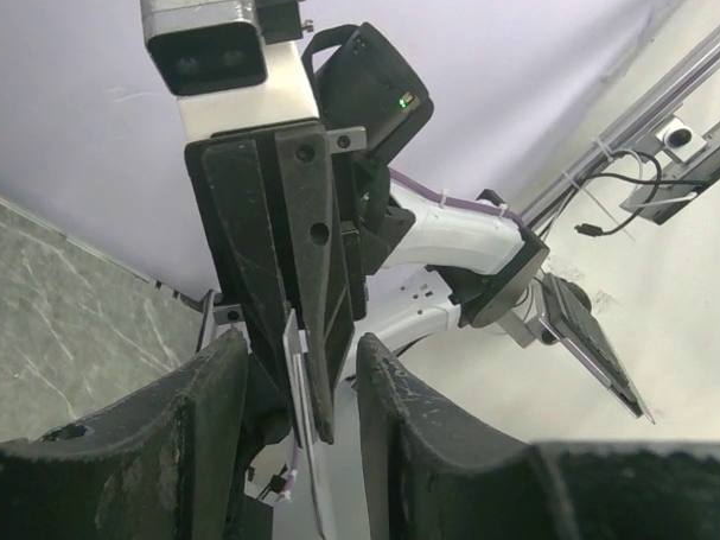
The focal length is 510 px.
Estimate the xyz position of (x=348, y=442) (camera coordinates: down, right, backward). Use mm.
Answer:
(263, -19, -779)

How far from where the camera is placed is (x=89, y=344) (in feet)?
1.855

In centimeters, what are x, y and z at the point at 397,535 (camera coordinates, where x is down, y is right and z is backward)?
(3.7, 0.5, -7.1)

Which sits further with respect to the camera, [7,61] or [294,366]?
[7,61]

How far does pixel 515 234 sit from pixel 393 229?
7.07 inches

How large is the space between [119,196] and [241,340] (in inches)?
26.10

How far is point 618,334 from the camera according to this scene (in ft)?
4.187

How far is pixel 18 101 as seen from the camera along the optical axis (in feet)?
2.029

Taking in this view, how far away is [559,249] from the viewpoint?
42.95 inches

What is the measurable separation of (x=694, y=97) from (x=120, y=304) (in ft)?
3.240

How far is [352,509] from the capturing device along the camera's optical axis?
681 millimetres

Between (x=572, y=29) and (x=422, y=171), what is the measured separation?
0.276 metres

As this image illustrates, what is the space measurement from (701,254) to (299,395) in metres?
1.247

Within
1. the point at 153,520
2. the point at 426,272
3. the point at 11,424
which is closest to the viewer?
the point at 153,520

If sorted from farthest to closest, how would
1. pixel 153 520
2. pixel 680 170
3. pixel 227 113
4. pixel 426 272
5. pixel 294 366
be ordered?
pixel 680 170 > pixel 426 272 > pixel 227 113 > pixel 294 366 > pixel 153 520

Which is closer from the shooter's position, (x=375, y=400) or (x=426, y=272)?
(x=375, y=400)

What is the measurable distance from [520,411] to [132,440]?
1440mm

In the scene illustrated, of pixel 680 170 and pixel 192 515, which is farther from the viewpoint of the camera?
pixel 680 170

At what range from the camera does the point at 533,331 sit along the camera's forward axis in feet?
2.826

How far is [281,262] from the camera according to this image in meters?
0.211

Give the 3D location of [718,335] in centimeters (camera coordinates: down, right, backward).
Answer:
(16.5, 89.6, -134.4)

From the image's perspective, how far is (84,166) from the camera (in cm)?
67.4

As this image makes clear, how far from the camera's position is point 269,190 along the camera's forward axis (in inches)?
8.35
